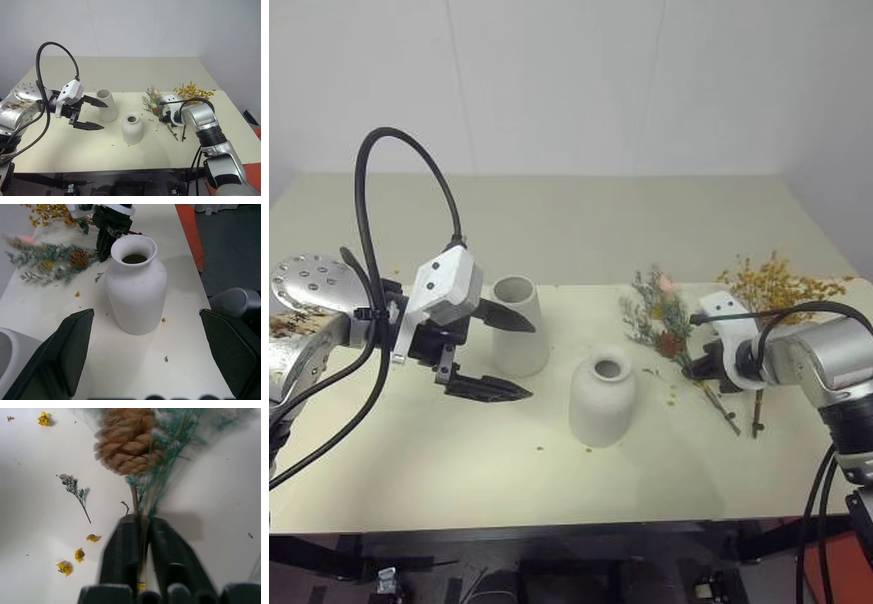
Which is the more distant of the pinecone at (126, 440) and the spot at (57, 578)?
the spot at (57, 578)

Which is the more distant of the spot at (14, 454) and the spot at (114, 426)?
the spot at (14, 454)

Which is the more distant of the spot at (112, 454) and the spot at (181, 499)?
the spot at (181, 499)

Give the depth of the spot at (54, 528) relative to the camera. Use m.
0.118 meters

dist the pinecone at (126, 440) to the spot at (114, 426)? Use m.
0.012 meters

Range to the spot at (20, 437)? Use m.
0.124 meters

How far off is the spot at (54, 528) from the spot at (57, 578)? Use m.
0.037 meters

